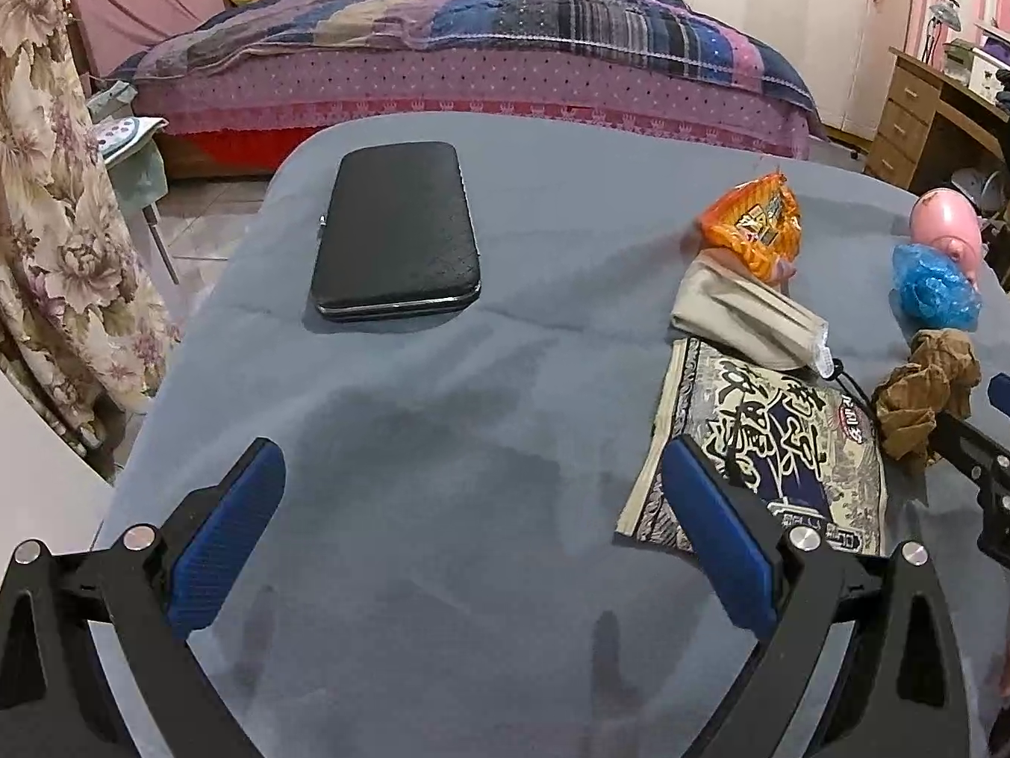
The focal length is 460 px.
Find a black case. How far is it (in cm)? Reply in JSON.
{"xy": [396, 234], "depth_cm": 23.4}
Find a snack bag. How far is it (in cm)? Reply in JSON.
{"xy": [770, 443], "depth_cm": 14.1}
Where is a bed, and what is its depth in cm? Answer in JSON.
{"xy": [471, 55], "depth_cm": 98.0}
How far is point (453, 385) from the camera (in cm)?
17.4
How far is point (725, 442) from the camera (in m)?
0.144
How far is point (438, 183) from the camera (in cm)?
26.8
